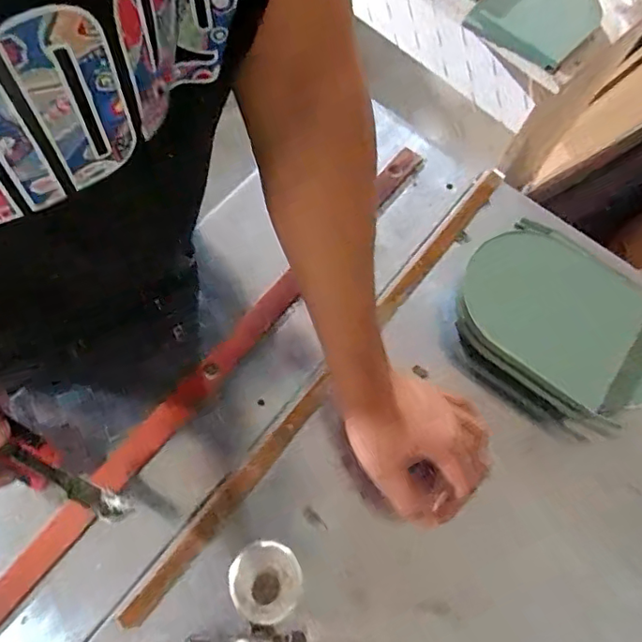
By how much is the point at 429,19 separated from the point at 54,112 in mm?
1173

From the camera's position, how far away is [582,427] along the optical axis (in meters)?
0.568

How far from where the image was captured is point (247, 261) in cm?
65.3

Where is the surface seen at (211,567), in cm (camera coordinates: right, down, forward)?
(-10.1, 22.1, 51.3)

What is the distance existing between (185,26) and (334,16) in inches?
4.17

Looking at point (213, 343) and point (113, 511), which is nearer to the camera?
point (113, 511)

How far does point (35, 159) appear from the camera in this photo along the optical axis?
0.771ft

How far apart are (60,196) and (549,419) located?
0.520 m

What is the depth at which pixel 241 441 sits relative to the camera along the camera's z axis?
2.394 ft

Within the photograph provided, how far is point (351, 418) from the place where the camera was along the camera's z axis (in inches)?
18.82

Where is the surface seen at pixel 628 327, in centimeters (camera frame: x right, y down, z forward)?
(29.1, 0.4, 53.3)

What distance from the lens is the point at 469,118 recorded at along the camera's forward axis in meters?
1.656

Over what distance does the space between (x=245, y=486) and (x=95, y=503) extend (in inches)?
6.45

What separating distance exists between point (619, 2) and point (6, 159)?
1036mm

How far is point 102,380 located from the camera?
56.3cm

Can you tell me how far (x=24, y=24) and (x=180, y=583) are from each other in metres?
0.469

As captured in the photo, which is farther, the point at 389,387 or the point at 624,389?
the point at 624,389

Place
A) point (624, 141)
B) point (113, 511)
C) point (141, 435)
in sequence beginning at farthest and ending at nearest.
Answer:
1. point (624, 141)
2. point (141, 435)
3. point (113, 511)

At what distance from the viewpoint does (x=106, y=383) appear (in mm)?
563

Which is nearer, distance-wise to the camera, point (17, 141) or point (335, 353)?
point (17, 141)

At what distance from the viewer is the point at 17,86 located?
198mm

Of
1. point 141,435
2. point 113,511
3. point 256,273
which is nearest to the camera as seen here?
point 113,511

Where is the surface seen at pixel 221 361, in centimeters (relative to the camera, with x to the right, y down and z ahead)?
(-10.8, 4.2, 59.0)
